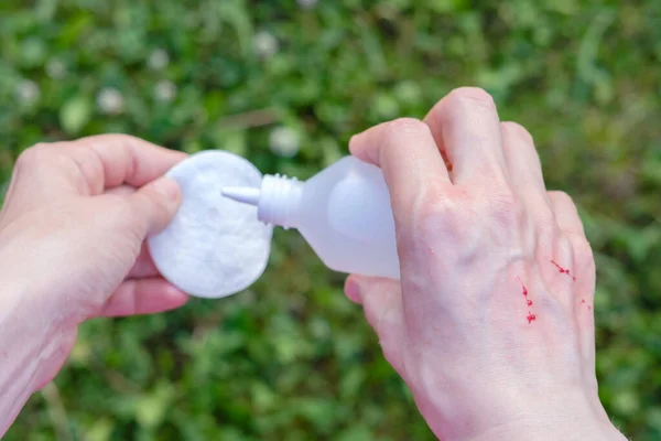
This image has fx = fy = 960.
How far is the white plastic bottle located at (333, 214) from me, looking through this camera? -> around 33.7 centimetres
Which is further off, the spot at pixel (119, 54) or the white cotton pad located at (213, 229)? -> the spot at pixel (119, 54)
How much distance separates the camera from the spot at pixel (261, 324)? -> around 49.2 centimetres
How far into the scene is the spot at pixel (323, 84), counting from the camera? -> around 51.9 centimetres
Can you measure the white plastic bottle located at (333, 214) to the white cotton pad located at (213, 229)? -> around 7.5 centimetres
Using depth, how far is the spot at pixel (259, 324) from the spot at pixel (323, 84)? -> around 13.4 centimetres
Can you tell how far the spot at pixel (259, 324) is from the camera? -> around 49.2 centimetres
